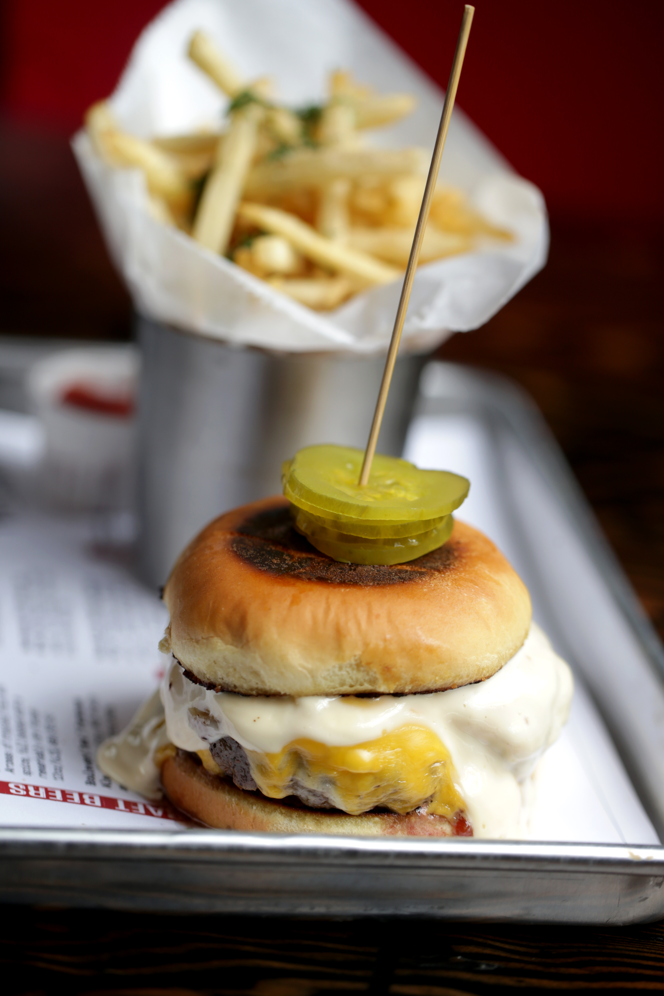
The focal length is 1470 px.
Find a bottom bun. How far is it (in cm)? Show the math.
Pixel: (281, 813)
Endpoints: (164, 789), (472, 834)
Apparent size = sqrt((472 - 164)^2 + (834 - 789)^2) = 311 px
Actual size ≈ 8.6 cm
Distance = focal length * actual size / apparent size = 1470 * 8.6 / 311 = 40.6 cm
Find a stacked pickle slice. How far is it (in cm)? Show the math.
Pixel: (371, 508)
Endpoints: (284, 490), (451, 518)
Apparent size = sqrt((451 - 284)^2 + (518 - 490)^2) = 169 px
Actual size ≈ 4.8 cm
Distance = focal length * actual size / apparent size = 1470 * 4.8 / 169 = 41.8 cm
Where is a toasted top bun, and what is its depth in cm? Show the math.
Pixel: (339, 613)
Endpoints: (165, 602), (530, 622)
Apparent size = sqrt((530 - 165)^2 + (622 - 602)^2) = 366 px
Actual size ≈ 9.9 cm
Distance = focal length * actual size / apparent size = 1470 * 9.9 / 366 = 39.8 cm
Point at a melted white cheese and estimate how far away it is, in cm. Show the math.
Pixel: (457, 716)
Endpoints: (167, 713), (559, 731)
Apparent size = sqrt((559 - 167)^2 + (731 - 713)^2) = 392 px
Actual size ≈ 10.8 cm
Distance = focal length * actual size / apparent size = 1470 * 10.8 / 392 = 40.5 cm
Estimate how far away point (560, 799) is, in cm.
45.0
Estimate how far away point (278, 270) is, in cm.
52.5
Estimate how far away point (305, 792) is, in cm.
39.9
